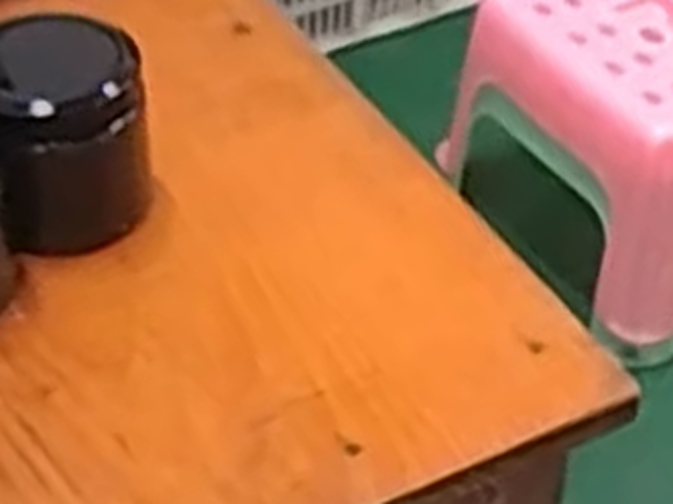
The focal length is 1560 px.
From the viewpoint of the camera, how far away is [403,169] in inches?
25.01

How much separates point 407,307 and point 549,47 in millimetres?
664

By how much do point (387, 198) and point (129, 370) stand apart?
131 mm

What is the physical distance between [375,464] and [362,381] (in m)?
0.035

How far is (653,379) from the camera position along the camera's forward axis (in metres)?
1.178

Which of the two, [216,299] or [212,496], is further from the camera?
[216,299]

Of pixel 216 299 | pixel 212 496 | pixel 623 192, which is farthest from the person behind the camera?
pixel 623 192

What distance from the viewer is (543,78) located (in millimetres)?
1202

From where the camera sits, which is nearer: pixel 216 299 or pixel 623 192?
pixel 216 299

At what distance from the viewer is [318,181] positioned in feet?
2.033

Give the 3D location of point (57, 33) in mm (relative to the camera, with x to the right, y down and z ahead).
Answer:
(-102, -80, 585)

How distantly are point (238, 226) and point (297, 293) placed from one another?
4.7 centimetres

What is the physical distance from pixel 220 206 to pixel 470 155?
77.7 centimetres

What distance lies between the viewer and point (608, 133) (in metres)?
1.156

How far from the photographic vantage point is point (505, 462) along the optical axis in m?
0.529

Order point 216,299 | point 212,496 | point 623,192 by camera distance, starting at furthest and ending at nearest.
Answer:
1. point 623,192
2. point 216,299
3. point 212,496

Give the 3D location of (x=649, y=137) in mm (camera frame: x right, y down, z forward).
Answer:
(225, -83, 1122)

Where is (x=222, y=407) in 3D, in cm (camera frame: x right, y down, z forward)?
(-3.9, 5.3, 53.1)

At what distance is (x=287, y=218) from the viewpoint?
0.598 m

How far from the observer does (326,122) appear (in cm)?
65.1

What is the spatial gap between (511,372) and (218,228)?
129 millimetres

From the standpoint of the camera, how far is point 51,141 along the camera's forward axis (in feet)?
1.830

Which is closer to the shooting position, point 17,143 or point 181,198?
point 17,143
